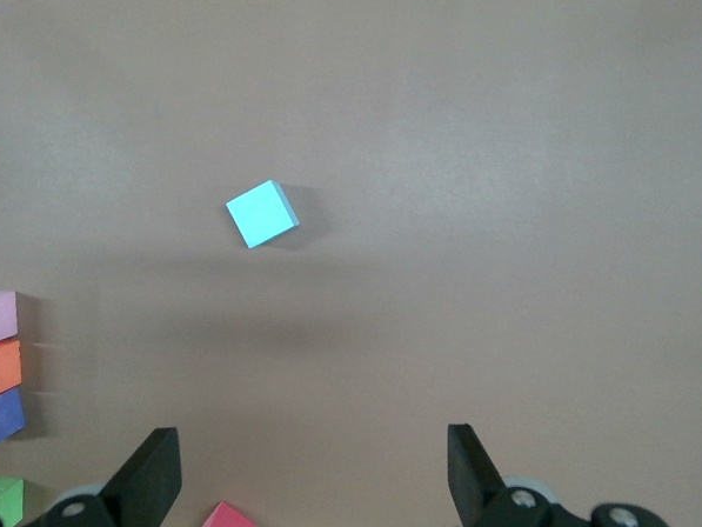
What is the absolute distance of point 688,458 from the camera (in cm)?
59.9

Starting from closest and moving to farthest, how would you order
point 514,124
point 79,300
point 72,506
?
point 72,506 < point 514,124 < point 79,300

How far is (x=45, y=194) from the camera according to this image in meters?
0.59

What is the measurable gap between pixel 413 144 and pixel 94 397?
54.6cm

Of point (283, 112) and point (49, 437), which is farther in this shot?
point (49, 437)

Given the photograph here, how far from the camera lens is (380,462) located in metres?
0.61

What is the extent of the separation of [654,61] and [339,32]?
0.38 meters

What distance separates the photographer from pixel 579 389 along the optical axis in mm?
594

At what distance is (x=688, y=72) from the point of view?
0.55m

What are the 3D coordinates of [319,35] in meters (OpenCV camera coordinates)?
(-0.039, -0.279, 0.556)

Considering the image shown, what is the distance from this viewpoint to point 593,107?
1.819 feet

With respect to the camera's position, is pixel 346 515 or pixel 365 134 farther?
pixel 346 515

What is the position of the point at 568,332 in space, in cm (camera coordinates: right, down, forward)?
(28.0, 8.9, 58.6)

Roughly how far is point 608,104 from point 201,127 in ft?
1.65

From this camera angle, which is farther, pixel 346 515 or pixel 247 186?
pixel 346 515

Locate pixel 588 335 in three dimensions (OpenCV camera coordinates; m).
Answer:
(0.305, 0.093, 0.585)

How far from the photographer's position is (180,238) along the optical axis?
23.16 inches

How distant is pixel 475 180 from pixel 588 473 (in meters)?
0.42

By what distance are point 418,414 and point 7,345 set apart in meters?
0.55

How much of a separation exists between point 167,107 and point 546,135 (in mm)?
474

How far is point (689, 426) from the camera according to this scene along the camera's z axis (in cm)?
59.4

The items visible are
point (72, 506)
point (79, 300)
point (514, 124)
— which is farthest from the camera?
point (79, 300)

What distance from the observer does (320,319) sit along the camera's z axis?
0.59 m
